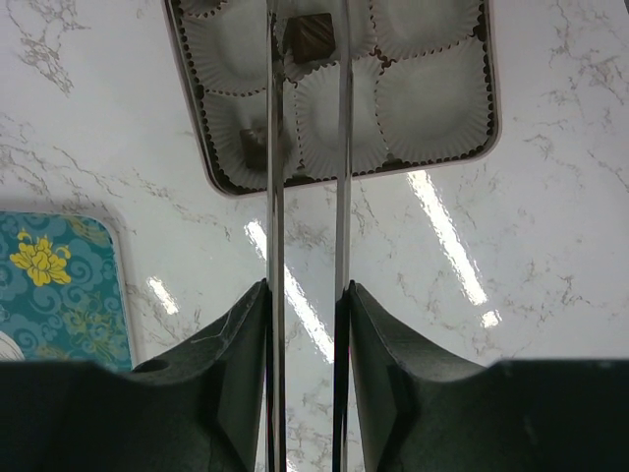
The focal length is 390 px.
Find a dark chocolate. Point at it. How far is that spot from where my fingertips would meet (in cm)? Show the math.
Where the fingertips would meet: at (307, 290), depth ≈ 14.9 cm
Dark chocolate: at (313, 43), depth ≈ 24.0 cm
Ahead = object depth - fingertip depth = 24.0 - 14.9 = 9.1 cm
Right of the fingertips ≈ 0.2 cm
Down from the fingertips ≈ -14.2 cm
Distance = sqrt(ahead^2 + right^2 + down^2) = sqrt(9.1^2 + 0.2^2 + (-14.2)^2) = 16.9 cm
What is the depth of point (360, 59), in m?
0.238
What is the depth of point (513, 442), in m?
0.033
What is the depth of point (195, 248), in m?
0.329
